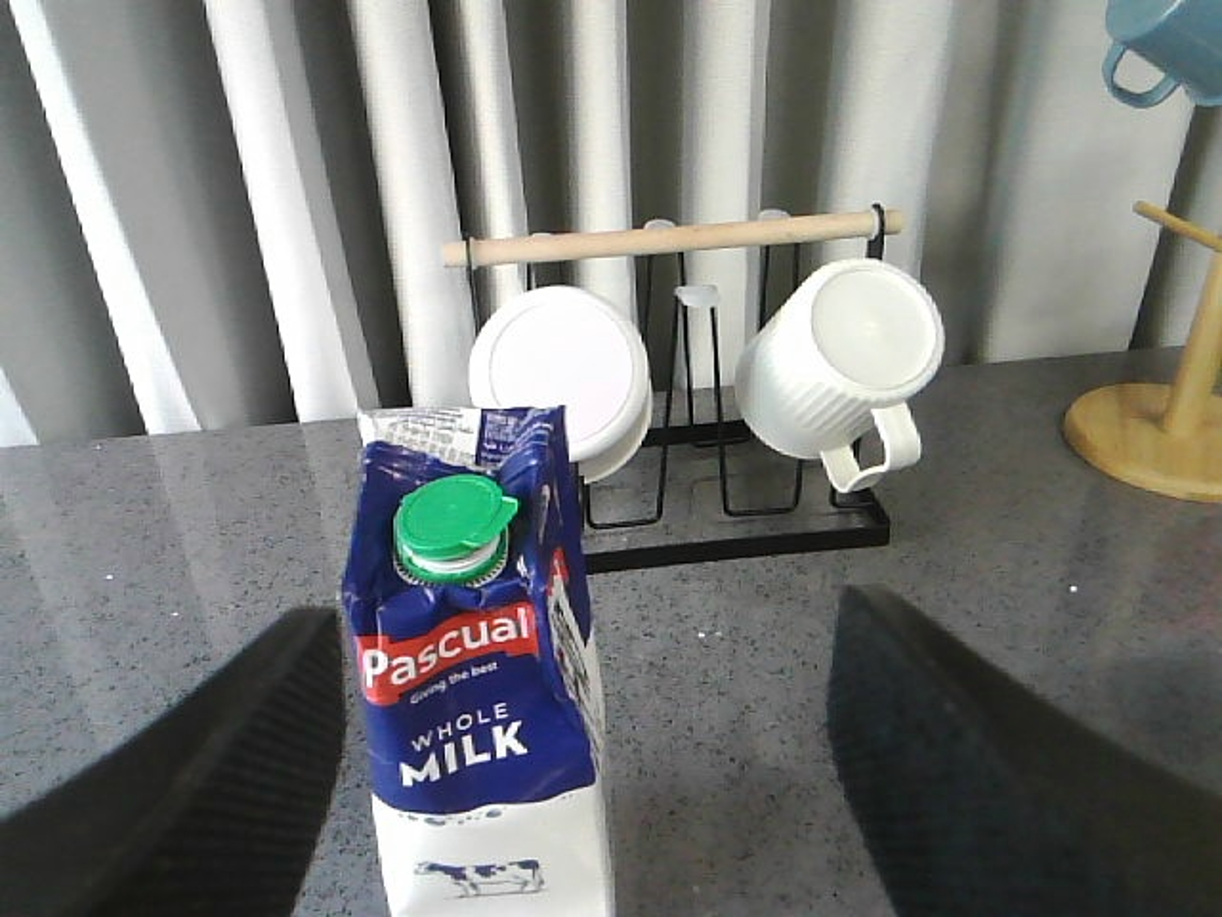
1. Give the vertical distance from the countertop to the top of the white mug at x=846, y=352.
165 mm
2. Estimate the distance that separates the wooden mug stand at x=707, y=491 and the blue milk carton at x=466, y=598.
351 mm
